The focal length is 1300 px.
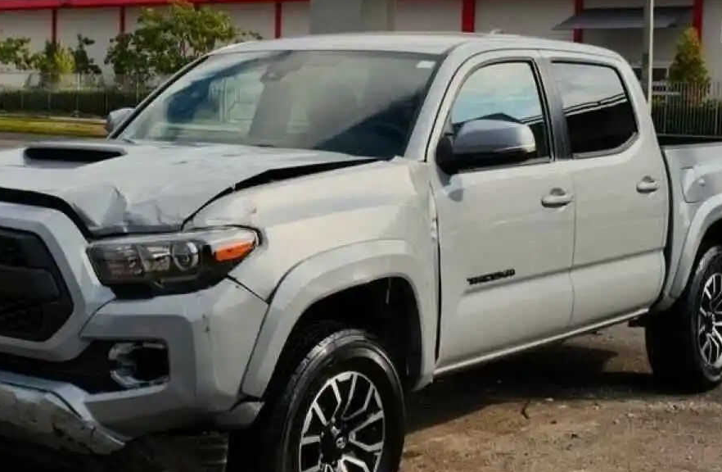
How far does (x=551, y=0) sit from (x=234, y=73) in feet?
170

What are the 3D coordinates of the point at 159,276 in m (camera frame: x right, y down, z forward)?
(-0.66, 0.13, 4.25)

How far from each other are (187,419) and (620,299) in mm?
3042

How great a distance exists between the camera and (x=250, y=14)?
6511 cm

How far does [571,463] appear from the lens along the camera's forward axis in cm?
605

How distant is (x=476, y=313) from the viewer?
5.55 meters

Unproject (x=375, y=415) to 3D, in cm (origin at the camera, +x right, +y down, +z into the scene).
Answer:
(5, 68, 490)

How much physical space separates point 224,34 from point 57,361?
54.7m

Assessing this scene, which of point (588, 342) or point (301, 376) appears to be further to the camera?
point (588, 342)

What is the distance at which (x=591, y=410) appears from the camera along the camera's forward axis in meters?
7.13

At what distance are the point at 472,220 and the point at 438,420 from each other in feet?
5.40

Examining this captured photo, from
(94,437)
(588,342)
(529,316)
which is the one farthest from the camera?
(588,342)

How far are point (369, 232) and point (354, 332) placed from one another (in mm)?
382

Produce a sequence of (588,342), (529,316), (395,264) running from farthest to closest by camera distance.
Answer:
1. (588,342)
2. (529,316)
3. (395,264)

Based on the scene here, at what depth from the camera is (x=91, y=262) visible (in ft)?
13.9

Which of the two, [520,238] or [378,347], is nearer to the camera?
[378,347]

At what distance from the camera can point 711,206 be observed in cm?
745

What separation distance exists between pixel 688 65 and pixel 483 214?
140 ft

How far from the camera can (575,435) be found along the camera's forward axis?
6.57 meters

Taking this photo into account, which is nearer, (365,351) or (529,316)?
(365,351)

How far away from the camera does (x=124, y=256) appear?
4.23m

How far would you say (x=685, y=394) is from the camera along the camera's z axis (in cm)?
757

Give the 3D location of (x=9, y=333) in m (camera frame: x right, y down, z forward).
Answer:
(-1.19, 0.33, 4.36)
